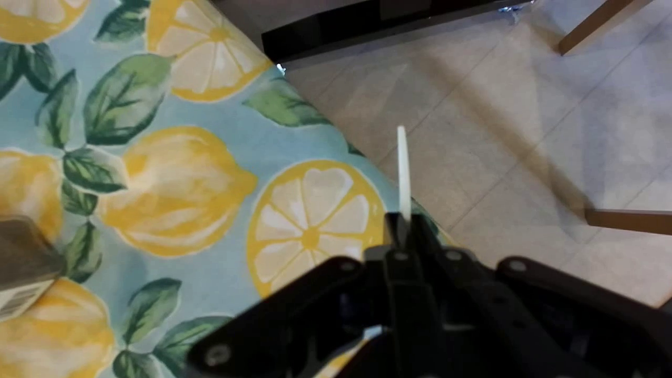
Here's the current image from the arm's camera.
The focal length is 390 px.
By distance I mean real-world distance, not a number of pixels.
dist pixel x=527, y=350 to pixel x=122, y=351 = 20.0 cm
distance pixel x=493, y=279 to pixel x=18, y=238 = 22.5 cm
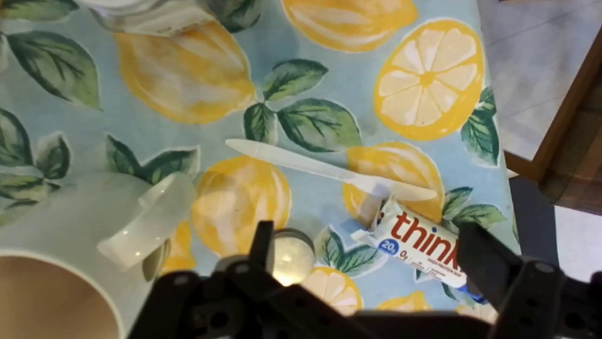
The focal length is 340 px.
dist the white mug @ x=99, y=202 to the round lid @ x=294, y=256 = 13.1 cm
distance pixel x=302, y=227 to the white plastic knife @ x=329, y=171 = 4.8 cm
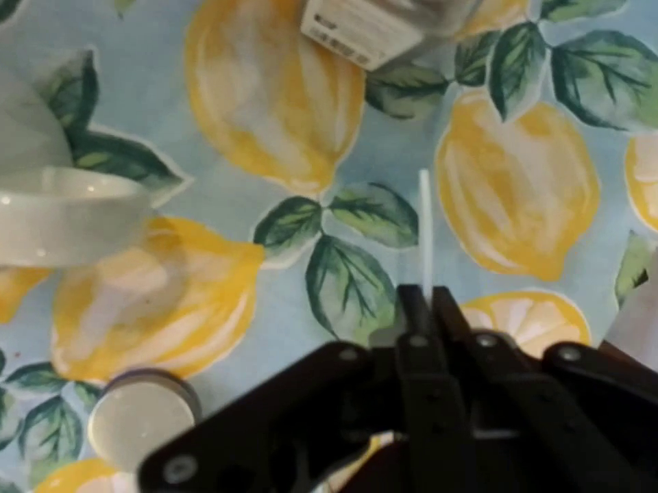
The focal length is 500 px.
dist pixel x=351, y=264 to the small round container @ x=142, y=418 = 10.3 cm
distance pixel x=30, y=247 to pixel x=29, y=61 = 9.4 cm
